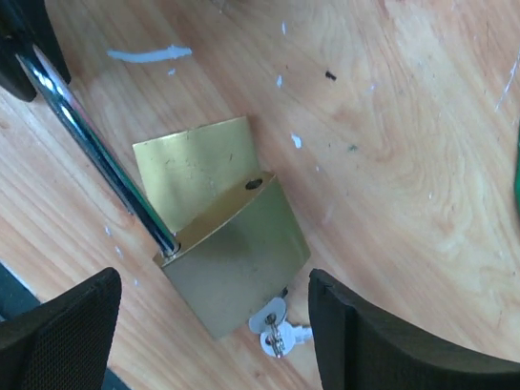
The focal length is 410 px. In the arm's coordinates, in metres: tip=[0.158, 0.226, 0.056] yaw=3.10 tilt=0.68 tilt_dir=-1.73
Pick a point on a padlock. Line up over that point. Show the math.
Padlock: pixel (213, 212)
Going straight down, the gripper lands at: (214, 279)
Offset right in the image ≈ 0.001 m
Offset up in the image ≈ 0.022 m
Image right, in the arm's axes = (cos(yaw), sin(yaw)) = (cos(3.10), sin(3.10)) = (-0.999, 0.042)
Image up, in the arm's axes = (-sin(yaw), cos(yaw)) = (-0.042, -0.999)
Move = offset right × image right + offset up × image up = 0.001 × (-0.999, 0.042) + 0.022 × (-0.042, -0.999) = (-0.002, -0.022) m
Target = tip + move = (0.158, 0.226) + (-0.002, -0.022) = (0.156, 0.204) m
Distance to move = √((-0.002)² + (-0.022)²) = 0.022 m
Lined up to begin with (within 0.02 m)? 0.022 ≥ 0.02, so no
